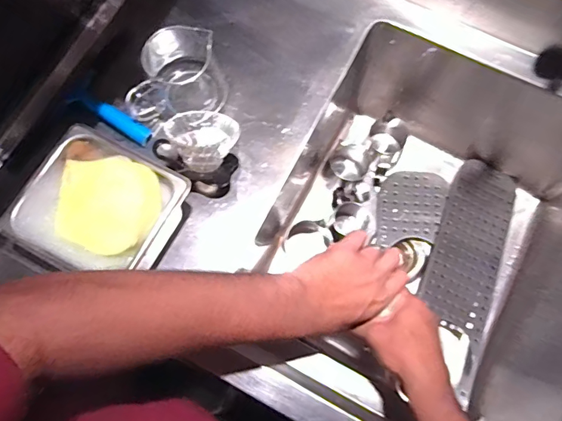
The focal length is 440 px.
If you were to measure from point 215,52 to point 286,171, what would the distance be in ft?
0.697

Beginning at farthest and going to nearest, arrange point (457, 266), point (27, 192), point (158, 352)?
point (457, 266), point (27, 192), point (158, 352)

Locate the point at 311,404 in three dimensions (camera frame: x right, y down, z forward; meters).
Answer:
(0.037, 0.236, 0.534)

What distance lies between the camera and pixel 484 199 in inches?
34.18

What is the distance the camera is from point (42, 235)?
51.6 centimetres

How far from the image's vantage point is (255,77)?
2.181ft

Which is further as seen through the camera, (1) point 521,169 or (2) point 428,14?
(1) point 521,169

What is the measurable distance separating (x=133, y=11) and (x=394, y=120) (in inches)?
19.63

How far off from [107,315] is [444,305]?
0.641 m

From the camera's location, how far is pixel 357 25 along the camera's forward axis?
68.7 cm

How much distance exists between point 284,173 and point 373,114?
369mm

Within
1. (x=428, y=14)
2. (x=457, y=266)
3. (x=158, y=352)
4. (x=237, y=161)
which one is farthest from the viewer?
(x=457, y=266)

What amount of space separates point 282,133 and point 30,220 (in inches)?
13.74

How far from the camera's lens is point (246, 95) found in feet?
2.153

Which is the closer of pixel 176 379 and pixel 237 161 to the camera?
pixel 237 161

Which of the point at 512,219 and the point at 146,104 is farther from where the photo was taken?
the point at 512,219

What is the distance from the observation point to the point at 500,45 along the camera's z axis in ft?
2.225

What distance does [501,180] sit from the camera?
0.883 m

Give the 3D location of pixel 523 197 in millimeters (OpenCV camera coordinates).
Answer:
(511, -28, 924)

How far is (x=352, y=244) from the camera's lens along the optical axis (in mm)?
465

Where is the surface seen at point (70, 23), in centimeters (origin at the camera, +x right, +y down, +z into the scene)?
(-31.7, -28.1, 66.0)

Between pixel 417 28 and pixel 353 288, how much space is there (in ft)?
1.542

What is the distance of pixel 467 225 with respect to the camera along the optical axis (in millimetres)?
849
